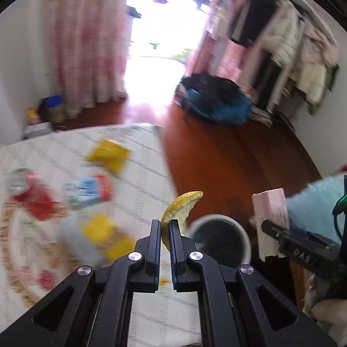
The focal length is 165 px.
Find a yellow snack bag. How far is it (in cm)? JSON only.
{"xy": [109, 155], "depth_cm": 33.1}
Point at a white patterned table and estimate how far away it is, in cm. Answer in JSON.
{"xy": [29, 160], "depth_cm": 32.8}
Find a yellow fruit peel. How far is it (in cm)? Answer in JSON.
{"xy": [182, 209], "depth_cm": 13.7}
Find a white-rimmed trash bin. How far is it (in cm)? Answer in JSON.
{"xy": [221, 240], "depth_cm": 60.3}
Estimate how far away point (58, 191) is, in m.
0.31
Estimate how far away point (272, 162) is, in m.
1.15
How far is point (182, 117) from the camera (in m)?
1.20
